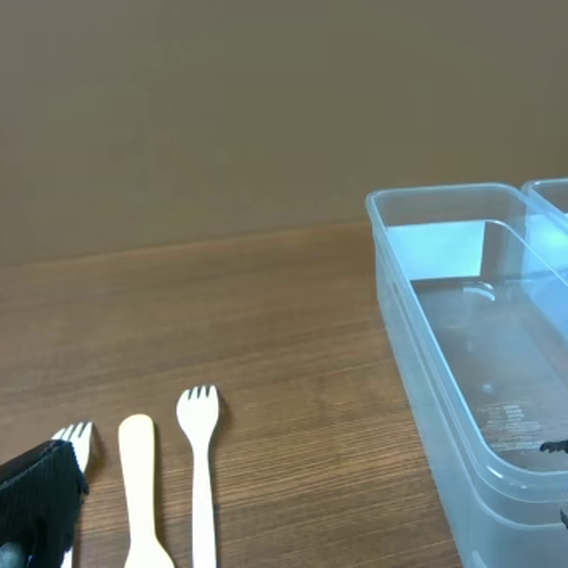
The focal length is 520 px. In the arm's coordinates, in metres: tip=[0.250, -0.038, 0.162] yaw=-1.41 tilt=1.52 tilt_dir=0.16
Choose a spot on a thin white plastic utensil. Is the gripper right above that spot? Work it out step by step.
Thin white plastic utensil: at (142, 533)
Spot straight below the gripper: below the picture
Error right in the picture ~ -0.106 m
Error up in the picture ~ 0.110 m
Picture right, in the arm's axes = (cos(yaw), sin(yaw)) = (cos(-1.41), sin(-1.41)) = (0.160, -0.987)
Picture up, in the arm's axes = (-sin(yaw), cos(yaw)) = (0.987, 0.160)
Move = error right * picture right + error up * picture up = -0.106 * (0.160, -0.987) + 0.110 * (0.987, 0.160) = (0.092, 0.122) m
Target = tip + move = (0.250, -0.038) + (0.092, 0.122) = (0.342, 0.084) m
Length of the move = sqrt(0.092**2 + 0.122**2) = 0.153 m
Lined up (within 0.02 m)? 0.153 >= 0.02, so no
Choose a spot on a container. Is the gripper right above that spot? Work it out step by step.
Container: at (535, 368)
Spot straight below the gripper: below the picture
Error right in the picture ~ 0.149 m
Error up in the picture ~ 0.240 m
Picture right, in the arm's axes = (cos(yaw), sin(yaw)) = (cos(-1.41), sin(-1.41)) = (0.160, -0.987)
Picture up, in the arm's axes = (-sin(yaw), cos(yaw)) = (0.987, 0.160)
Move = error right * picture right + error up * picture up = 0.149 * (0.160, -0.987) + 0.240 * (0.987, 0.160) = (0.261, -0.109) m
Target = tip + move = (0.250, -0.038) + (0.261, -0.109) = (0.511, -0.147) m
Length of the move = sqrt(0.261**2 + (-0.109)**2) = 0.283 m
Lined up (within 0.02 m)? 0.283 >= 0.02, so no
